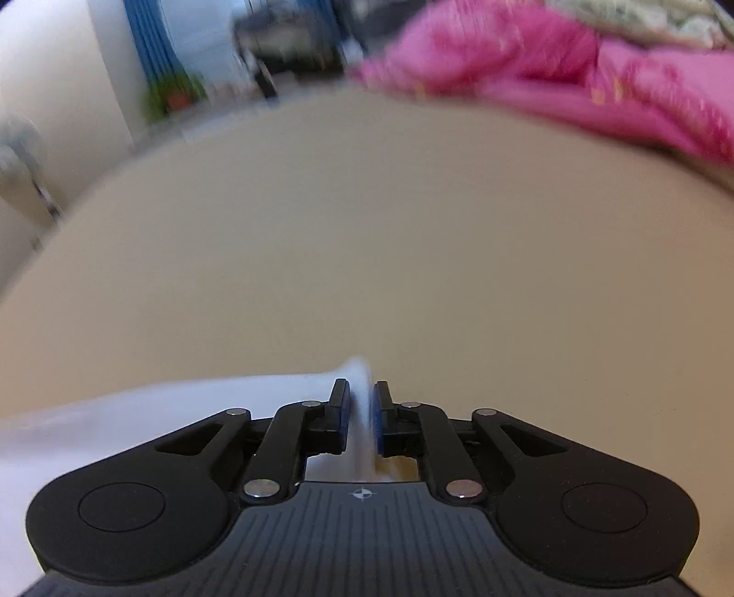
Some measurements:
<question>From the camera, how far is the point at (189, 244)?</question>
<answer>roughly 15.6in</answer>
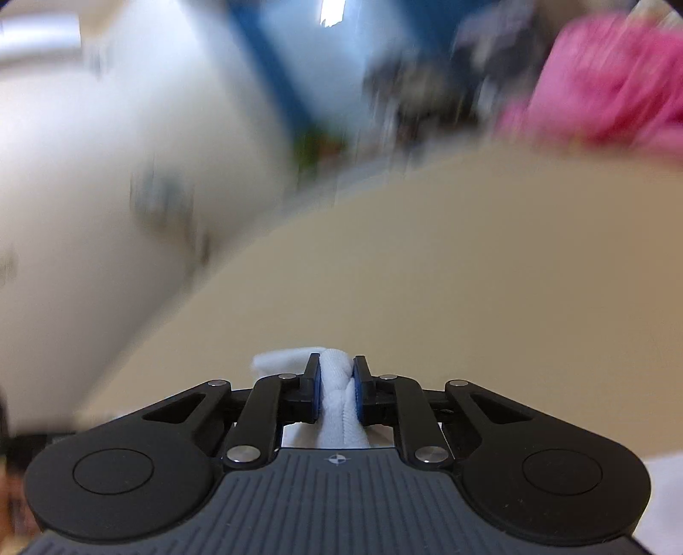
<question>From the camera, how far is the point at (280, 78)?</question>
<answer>roughly 79.8in</answer>
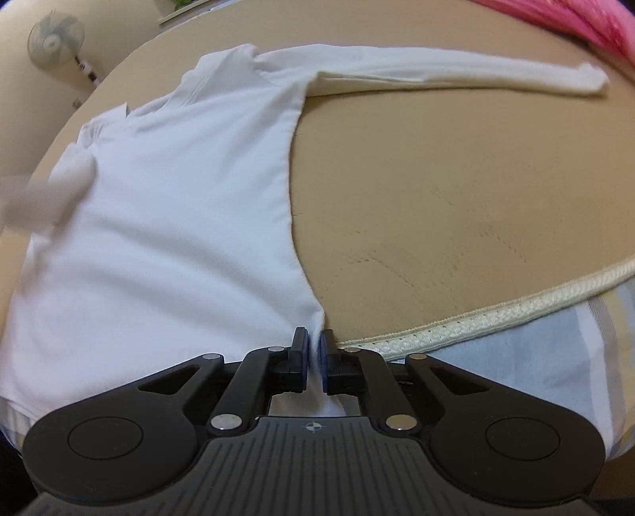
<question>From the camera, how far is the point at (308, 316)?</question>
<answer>roughly 6.2in</answer>
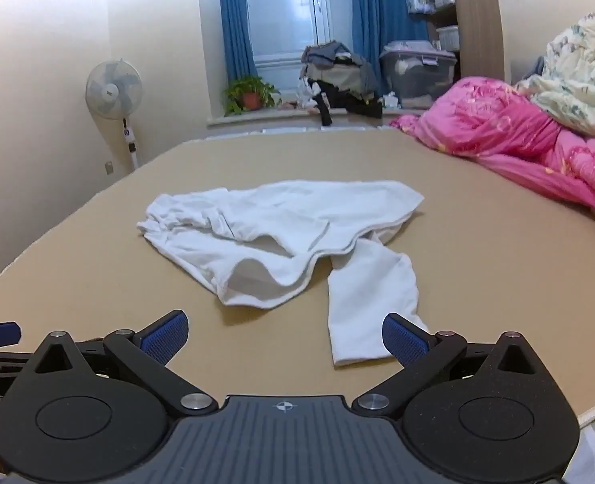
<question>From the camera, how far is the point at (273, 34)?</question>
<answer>roughly 89.6in</answer>
